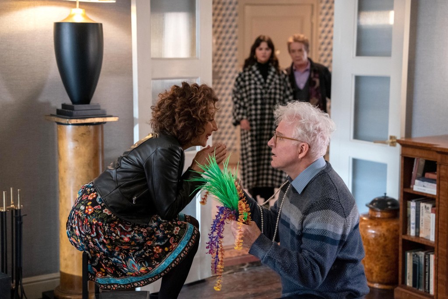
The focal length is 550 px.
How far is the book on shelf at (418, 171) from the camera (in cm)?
346.1
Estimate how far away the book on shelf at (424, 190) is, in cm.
338.7
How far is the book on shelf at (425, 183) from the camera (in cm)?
338.1
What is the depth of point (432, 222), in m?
3.355
